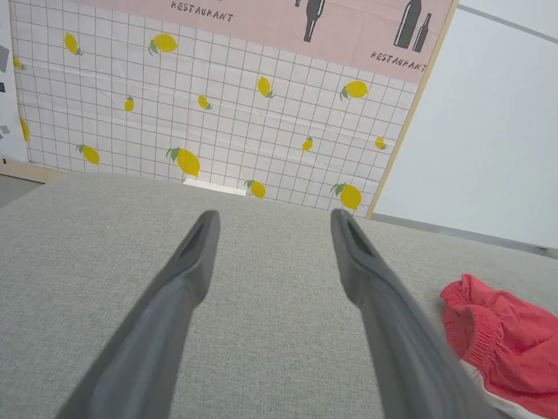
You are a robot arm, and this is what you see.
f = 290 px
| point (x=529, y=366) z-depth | 10 in. |
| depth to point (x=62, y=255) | 11 in. |
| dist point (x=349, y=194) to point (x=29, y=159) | 46 in. |
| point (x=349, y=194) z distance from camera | 42 in. |
